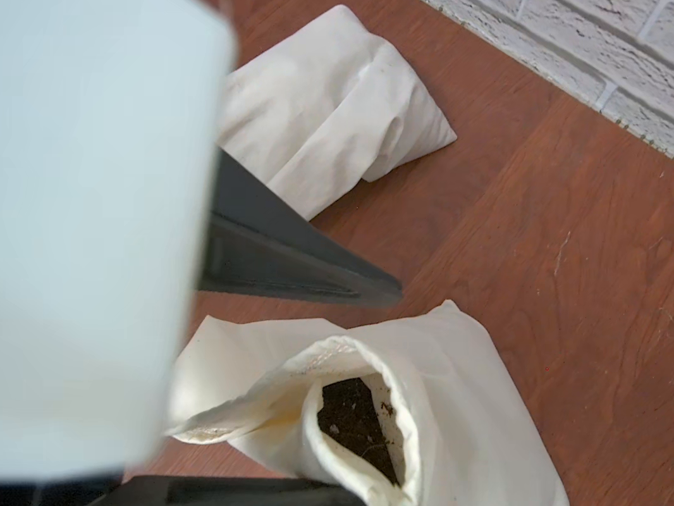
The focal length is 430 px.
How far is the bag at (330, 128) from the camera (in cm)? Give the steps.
Real span ≈ 14.5 cm
Edge pixels: (276, 45), (362, 178)
Apparent span = √((362 - 276)² + (178 - 45)²) = 158 px
Distance from the camera = focal length · real span / apparent span = 430 · 14.5 / 158 = 39.5 cm
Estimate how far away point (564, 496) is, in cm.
34.5
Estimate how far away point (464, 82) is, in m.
0.515
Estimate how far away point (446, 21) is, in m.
0.548
